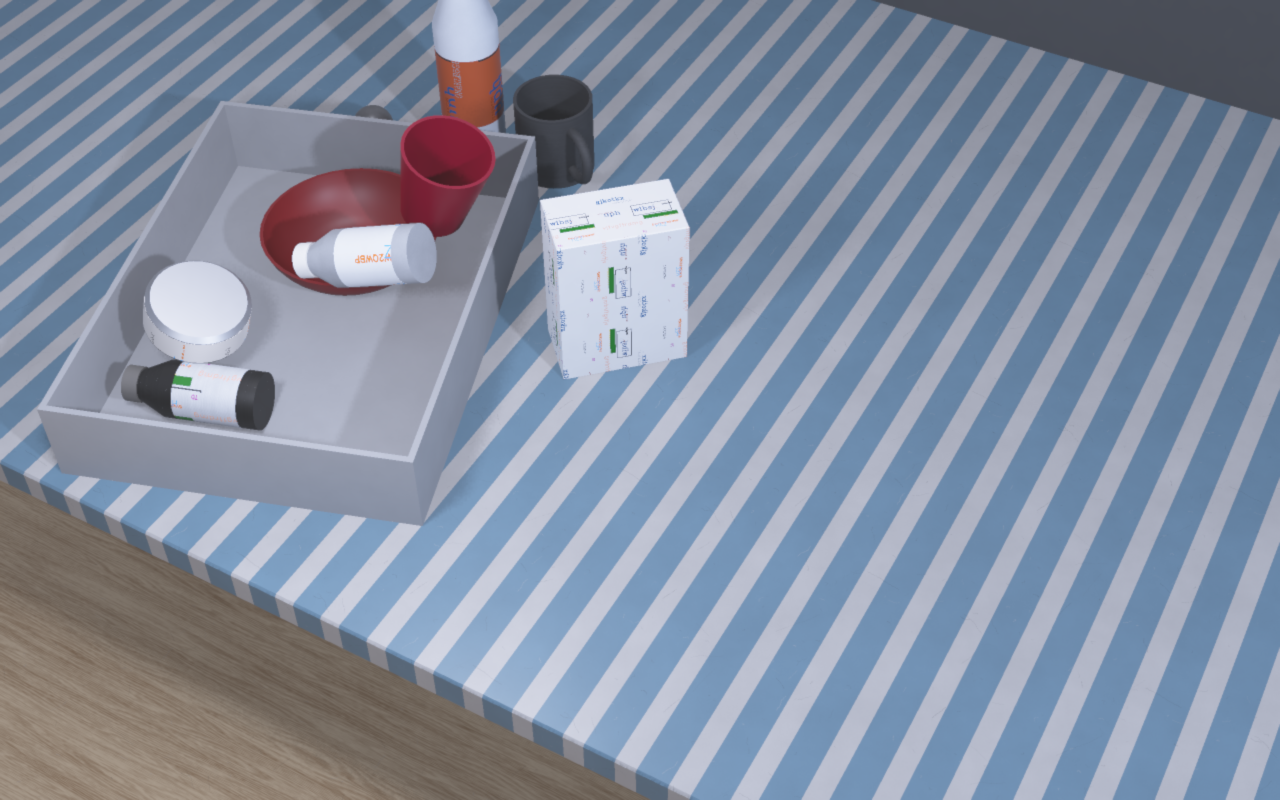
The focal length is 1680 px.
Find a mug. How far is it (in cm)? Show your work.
Position in the image: (557, 138)
Edges: (515, 132), (593, 130)
Size in pixels = √((593 - 515)² + (132 - 130)²) = 78 px
True size ≈ 7.2 cm
Depth = focal length · true size / size in pixels = 1680 · 7.2 / 78 = 155.1 cm
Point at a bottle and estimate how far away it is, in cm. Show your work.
Position in the image: (369, 256)
Edges: (293, 261), (435, 252)
Size in pixels = √((435 - 293)² + (261 - 252)²) = 142 px
True size ≈ 12.4 cm
Depth = focal length · true size / size in pixels = 1680 · 12.4 / 142 = 146.7 cm
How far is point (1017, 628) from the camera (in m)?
1.239
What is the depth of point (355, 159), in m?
1.577
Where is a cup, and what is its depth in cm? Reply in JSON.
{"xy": [443, 163], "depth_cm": 147.9}
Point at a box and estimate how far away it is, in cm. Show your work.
Position in the image: (616, 277)
Edges: (546, 290), (688, 267)
Size in pixels = √((688 - 546)² + (290 - 267)²) = 144 px
True size ≈ 11.8 cm
Depth = focal length · true size / size in pixels = 1680 · 11.8 / 144 = 137.7 cm
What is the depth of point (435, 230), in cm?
146.2
